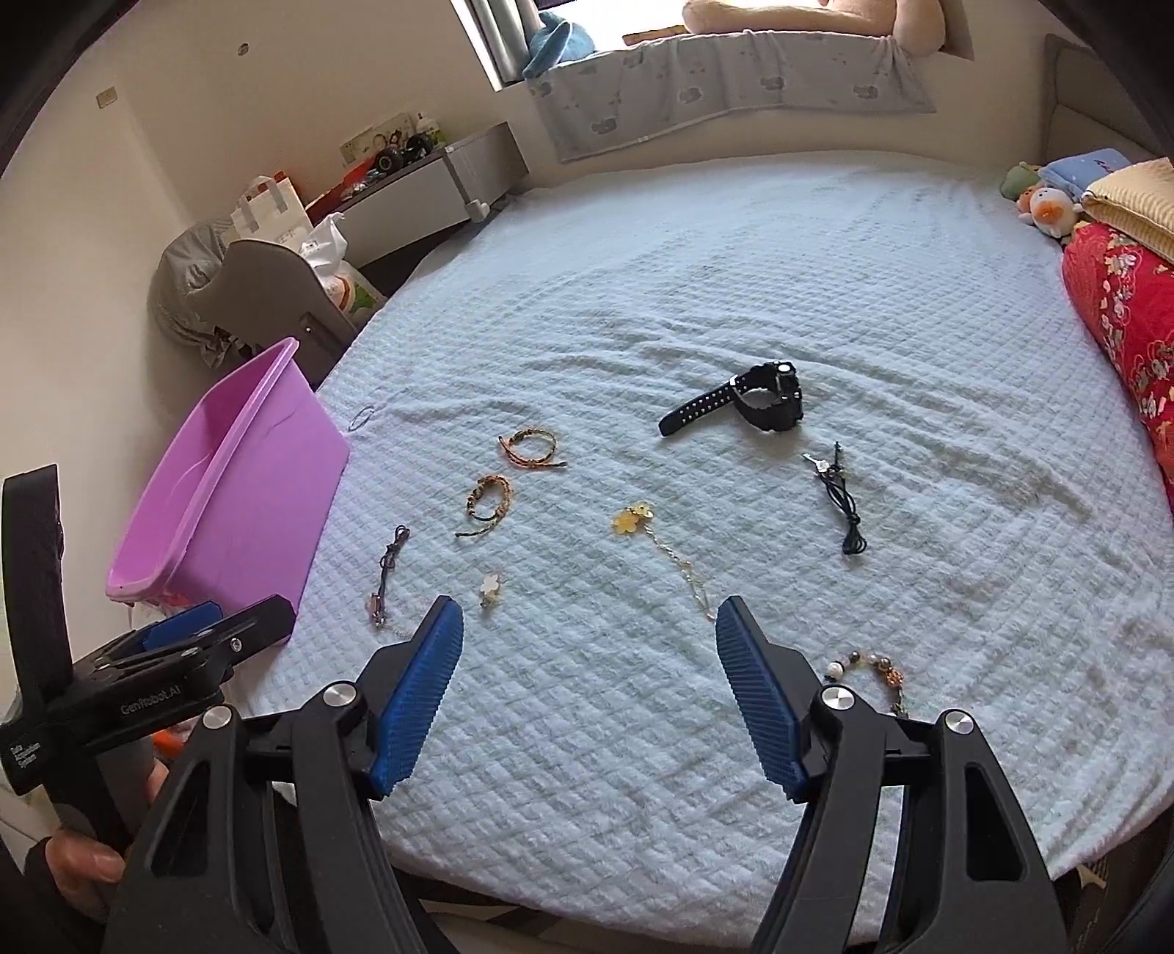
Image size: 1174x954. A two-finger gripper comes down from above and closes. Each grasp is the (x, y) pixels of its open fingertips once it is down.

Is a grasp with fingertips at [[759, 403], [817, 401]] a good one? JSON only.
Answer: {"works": true}

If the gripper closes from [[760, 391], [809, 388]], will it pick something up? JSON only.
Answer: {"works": true}

